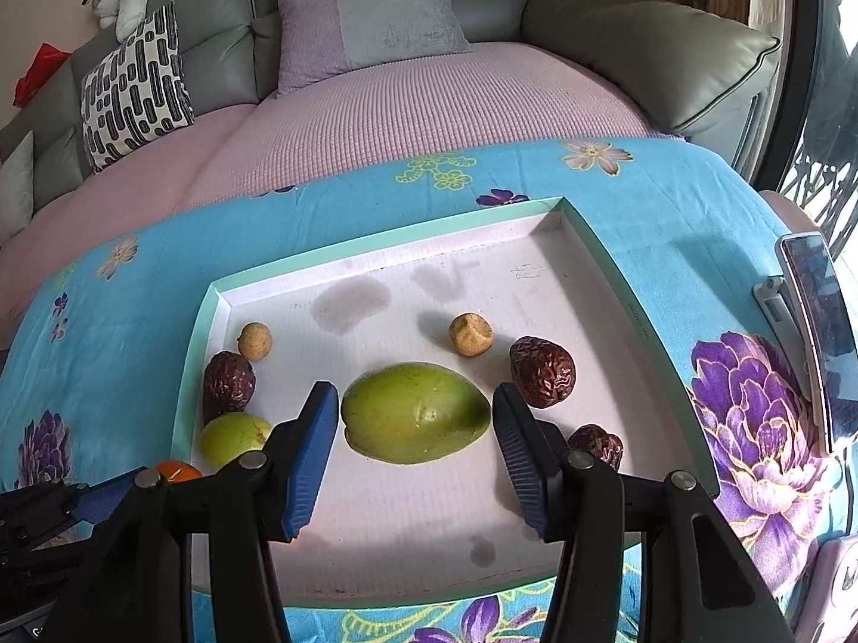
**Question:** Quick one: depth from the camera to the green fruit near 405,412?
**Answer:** 109mm

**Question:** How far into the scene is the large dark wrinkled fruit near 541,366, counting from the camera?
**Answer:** 176mm

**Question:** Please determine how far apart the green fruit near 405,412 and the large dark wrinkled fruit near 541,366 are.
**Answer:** 95mm

